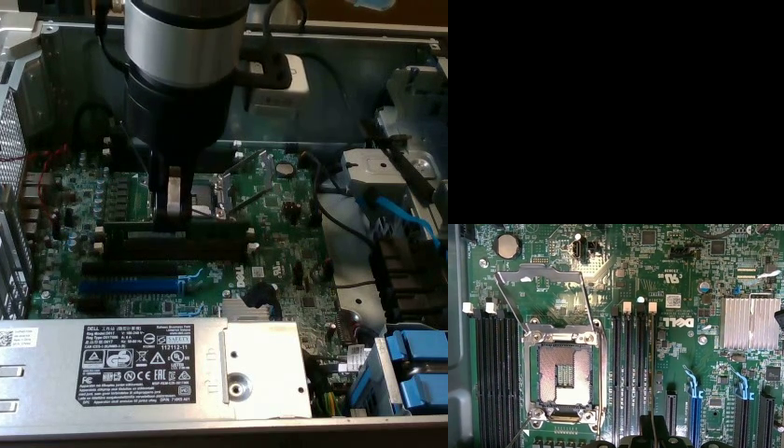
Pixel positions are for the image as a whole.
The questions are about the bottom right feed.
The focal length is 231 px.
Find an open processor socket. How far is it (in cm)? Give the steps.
Location: (565, 368)
Opposite edges: (523, 358), (605, 339)
Span in pixels = √((605 − 523)² + (358 − 339)²) = 84 px
Actual span ≈ 7.9 cm
Distance from the camera = focal length × actual span ÷ span in pixels = 231 × 7.9 ÷ 84 = 21.7 cm
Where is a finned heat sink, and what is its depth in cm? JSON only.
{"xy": [751, 323], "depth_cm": 18.6}
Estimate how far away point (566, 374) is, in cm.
20.8
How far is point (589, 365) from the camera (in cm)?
20.6
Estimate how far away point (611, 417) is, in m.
0.210
